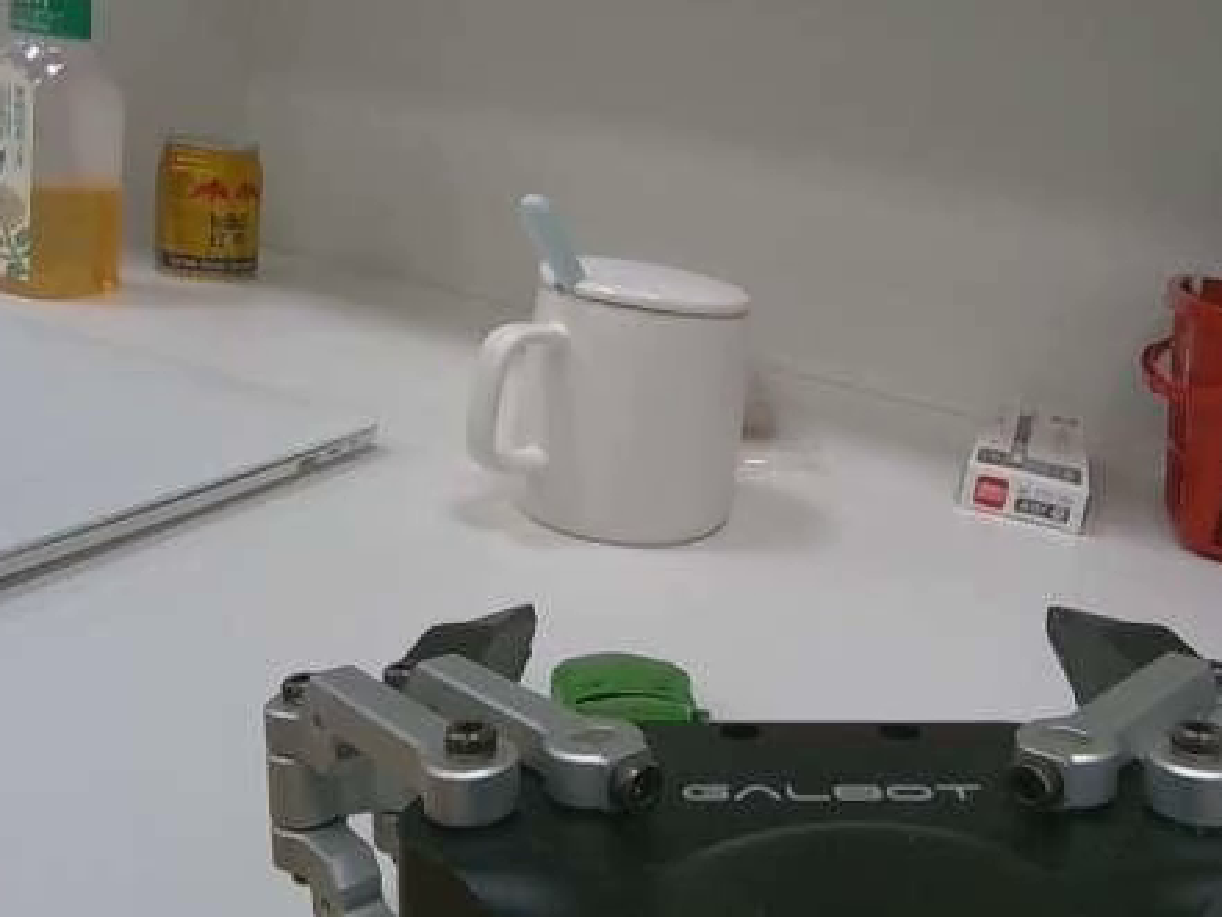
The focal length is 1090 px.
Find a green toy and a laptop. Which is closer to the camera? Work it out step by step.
Green toy: at (630, 682), depth ≈ 28.0 cm
Laptop: at (62, 469), depth ≈ 36.1 cm
Comparison: 28.0 < 36.1
Answer: green toy
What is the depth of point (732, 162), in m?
0.721
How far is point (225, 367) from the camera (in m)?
0.541
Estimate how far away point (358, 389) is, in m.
0.547
